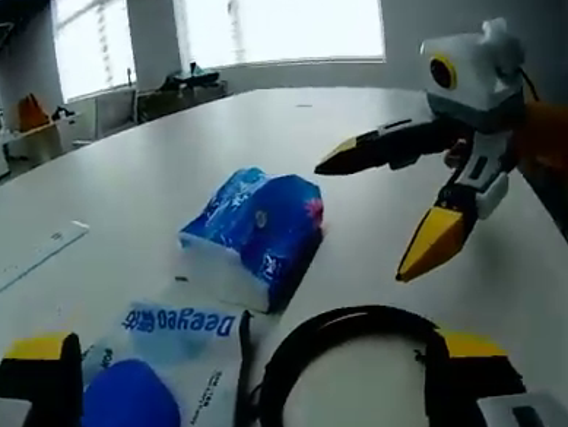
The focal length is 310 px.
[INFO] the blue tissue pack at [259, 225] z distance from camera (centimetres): 24
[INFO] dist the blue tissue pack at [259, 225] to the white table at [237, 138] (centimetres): 50
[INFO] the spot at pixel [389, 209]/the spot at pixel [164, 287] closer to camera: spot at pixel [164, 287]
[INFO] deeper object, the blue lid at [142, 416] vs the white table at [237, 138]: white table
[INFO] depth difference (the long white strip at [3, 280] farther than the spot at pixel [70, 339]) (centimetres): 16
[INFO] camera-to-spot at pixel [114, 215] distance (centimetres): 38
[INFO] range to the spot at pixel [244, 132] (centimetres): 74
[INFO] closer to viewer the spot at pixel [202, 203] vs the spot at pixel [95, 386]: spot at pixel [95, 386]
